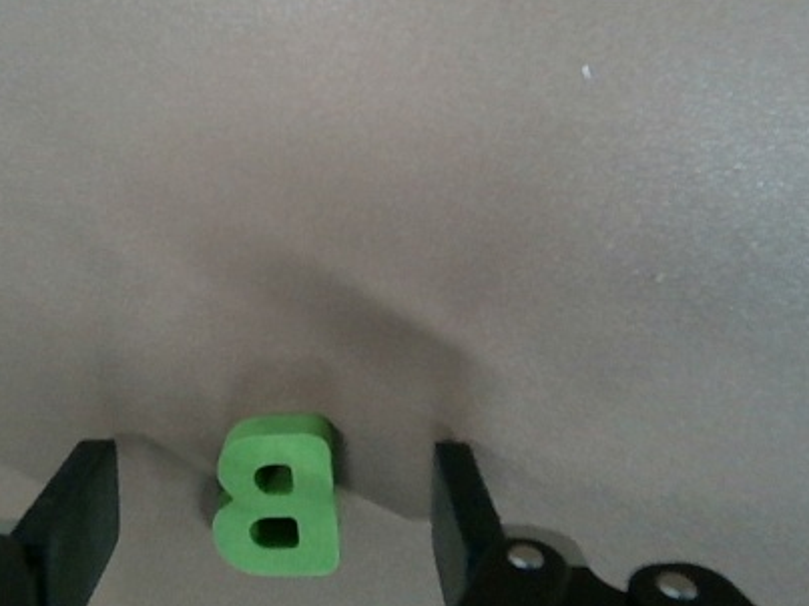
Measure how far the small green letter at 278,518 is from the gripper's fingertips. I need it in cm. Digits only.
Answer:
0.6
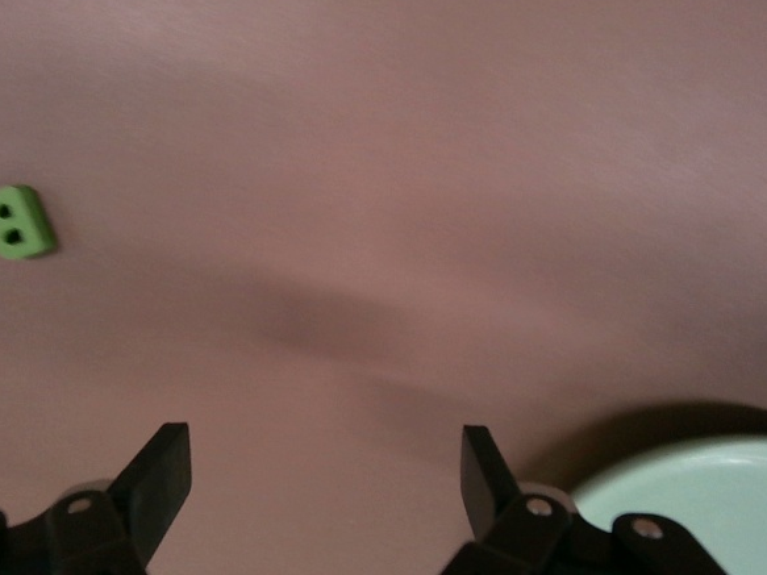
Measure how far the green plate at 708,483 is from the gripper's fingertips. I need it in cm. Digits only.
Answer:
17.9
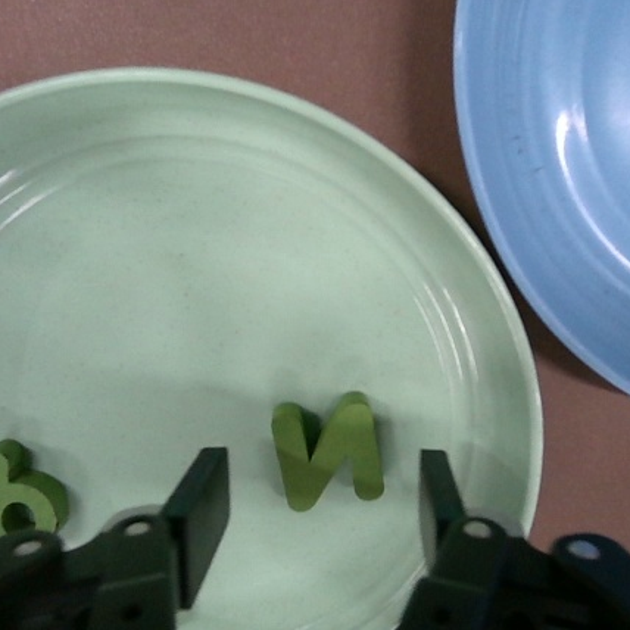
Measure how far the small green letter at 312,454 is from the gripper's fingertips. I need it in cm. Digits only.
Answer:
1.3
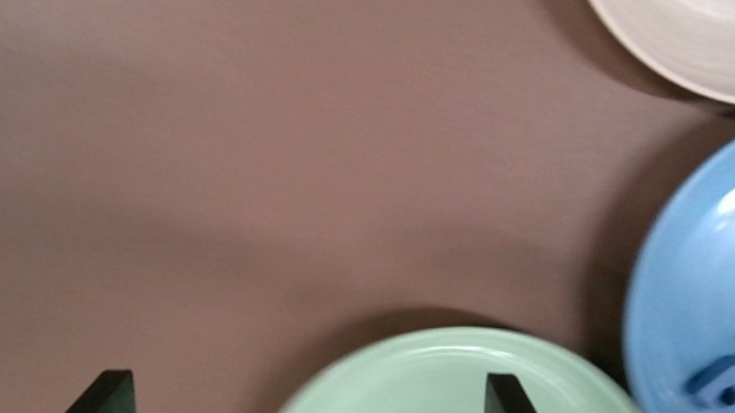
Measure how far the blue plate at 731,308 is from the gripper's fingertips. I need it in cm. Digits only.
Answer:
23.2
